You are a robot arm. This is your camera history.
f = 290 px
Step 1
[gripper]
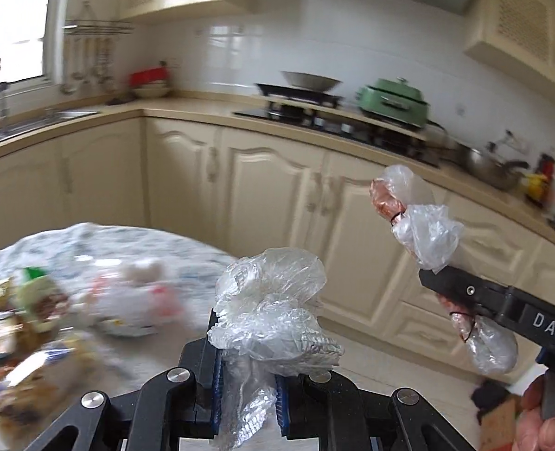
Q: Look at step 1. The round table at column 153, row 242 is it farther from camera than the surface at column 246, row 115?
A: No
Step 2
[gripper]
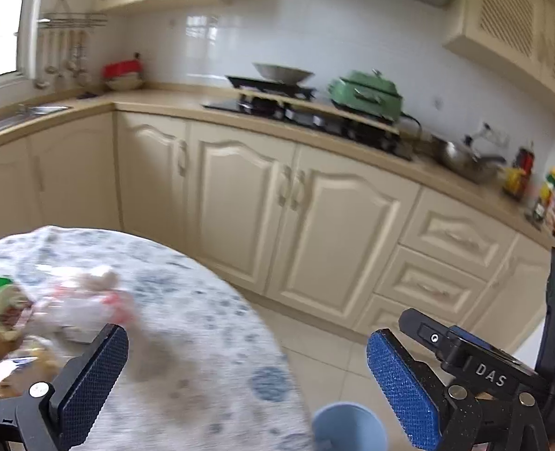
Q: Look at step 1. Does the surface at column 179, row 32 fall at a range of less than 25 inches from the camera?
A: No
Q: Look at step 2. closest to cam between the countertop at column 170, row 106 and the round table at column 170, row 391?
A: The round table.
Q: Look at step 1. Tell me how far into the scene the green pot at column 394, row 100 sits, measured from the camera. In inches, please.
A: Depth: 33.9 inches.
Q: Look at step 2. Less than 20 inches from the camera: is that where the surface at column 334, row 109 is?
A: No
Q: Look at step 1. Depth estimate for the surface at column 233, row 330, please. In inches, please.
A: Around 3.4 inches.
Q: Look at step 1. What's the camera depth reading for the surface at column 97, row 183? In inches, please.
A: About 39.1 inches from the camera.
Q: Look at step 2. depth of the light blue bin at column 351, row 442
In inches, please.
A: Close to 27.7 inches.
